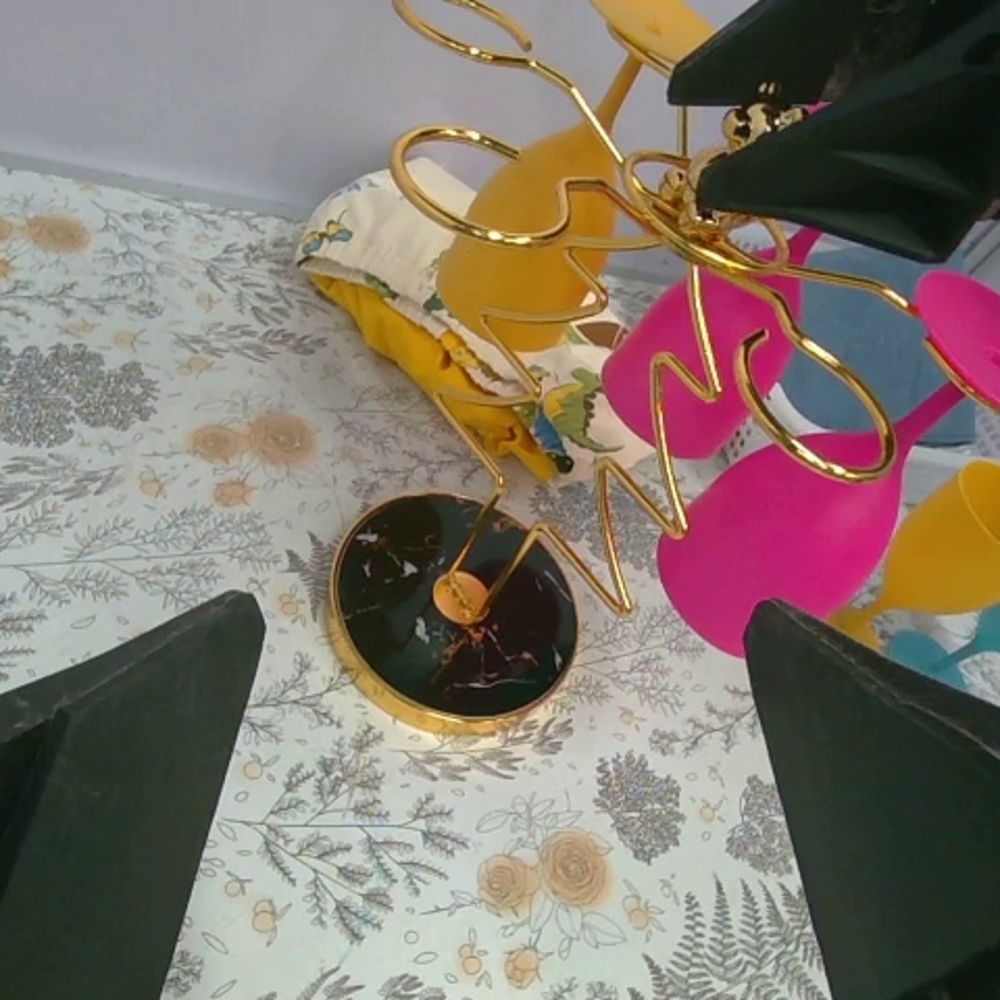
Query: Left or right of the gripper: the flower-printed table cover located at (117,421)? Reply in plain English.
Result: With respect to the fingers, the flower-printed table cover is located on the left.
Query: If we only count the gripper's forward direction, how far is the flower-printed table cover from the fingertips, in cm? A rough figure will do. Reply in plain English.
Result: Looking down the gripper's axis, the fingertips are behind the flower-printed table cover by 27 cm.
